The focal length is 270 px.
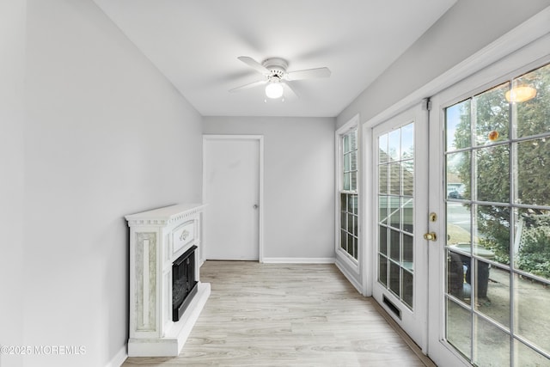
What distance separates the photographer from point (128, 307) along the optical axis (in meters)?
2.05

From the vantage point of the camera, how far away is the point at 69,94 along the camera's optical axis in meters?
1.43

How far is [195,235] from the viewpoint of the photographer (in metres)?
2.89

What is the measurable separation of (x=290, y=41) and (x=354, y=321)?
2.54 meters

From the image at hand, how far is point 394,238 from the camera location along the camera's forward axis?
2.61 meters

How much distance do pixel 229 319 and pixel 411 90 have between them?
259 cm

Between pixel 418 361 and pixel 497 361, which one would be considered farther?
pixel 418 361

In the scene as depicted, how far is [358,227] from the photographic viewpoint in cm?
338

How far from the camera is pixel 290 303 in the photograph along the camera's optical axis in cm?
289

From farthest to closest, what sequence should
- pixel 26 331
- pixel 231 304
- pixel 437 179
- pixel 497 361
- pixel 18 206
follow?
pixel 231 304 > pixel 437 179 > pixel 497 361 > pixel 26 331 > pixel 18 206

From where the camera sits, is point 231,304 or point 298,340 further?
point 231,304

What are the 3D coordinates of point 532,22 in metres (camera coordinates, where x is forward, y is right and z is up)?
(1.15, 1.11, 0.69)

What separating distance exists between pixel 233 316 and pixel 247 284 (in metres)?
0.80

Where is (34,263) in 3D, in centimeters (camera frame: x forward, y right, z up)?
(121, -109, -36)

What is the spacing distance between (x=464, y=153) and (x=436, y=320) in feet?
3.93

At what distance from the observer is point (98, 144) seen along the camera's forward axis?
1.68m

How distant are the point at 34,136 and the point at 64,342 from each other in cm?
107

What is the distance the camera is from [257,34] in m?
1.98

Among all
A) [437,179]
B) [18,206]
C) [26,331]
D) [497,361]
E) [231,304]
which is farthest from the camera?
[231,304]

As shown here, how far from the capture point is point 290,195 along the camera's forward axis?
4.38 m

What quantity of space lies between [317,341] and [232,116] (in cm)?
338

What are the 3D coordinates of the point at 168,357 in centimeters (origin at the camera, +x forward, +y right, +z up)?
(202, -80, -131)

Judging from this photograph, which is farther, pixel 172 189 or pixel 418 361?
pixel 172 189
